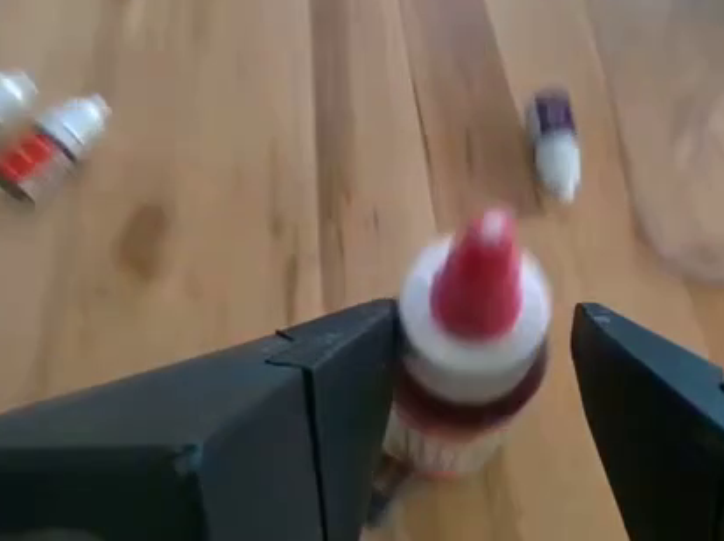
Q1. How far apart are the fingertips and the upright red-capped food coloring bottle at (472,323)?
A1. approximately 0.7 inches

